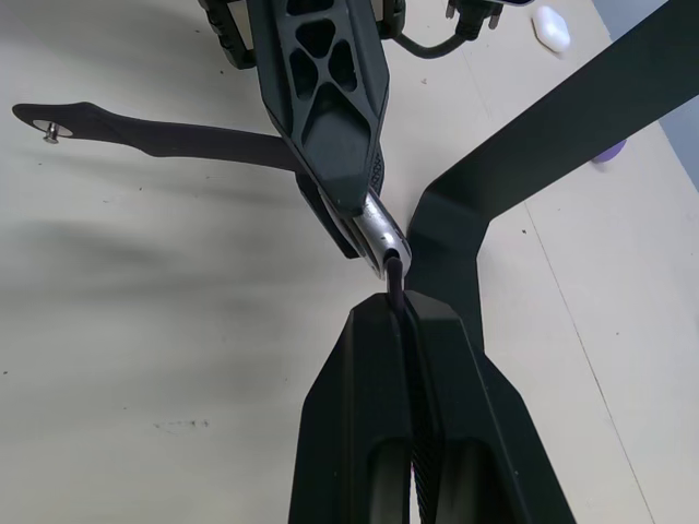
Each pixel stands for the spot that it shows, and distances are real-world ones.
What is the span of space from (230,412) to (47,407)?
5.8cm

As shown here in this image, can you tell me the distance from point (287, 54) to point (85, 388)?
0.124 metres

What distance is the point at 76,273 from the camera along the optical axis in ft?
0.500

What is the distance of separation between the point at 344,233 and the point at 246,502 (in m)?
0.109

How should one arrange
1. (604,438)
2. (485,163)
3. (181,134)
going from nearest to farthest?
(181,134) → (485,163) → (604,438)

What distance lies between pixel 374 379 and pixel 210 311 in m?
0.122

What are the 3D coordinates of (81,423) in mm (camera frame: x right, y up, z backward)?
(-86, -51, -136)

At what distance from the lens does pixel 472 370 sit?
0.066 m

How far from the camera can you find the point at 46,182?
0.159 meters

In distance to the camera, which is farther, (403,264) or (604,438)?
(604,438)

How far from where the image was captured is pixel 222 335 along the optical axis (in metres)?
0.170

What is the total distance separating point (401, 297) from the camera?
83mm

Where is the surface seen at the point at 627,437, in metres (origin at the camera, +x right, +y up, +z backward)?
(0.179, -0.113, -0.277)

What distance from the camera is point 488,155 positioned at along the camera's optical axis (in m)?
0.212

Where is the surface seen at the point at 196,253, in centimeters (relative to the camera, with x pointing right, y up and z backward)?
(-6.4, 0.3, -17.8)

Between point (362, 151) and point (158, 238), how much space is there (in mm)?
114

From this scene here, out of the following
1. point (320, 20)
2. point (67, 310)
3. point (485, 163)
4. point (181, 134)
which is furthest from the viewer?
point (485, 163)

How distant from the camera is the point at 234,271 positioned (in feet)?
0.599

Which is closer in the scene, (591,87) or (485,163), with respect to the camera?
(591,87)

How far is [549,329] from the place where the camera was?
28.2 cm

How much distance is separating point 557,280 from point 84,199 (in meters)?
0.292

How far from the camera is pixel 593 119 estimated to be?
0.586 ft

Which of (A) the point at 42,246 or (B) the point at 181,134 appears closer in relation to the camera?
(B) the point at 181,134
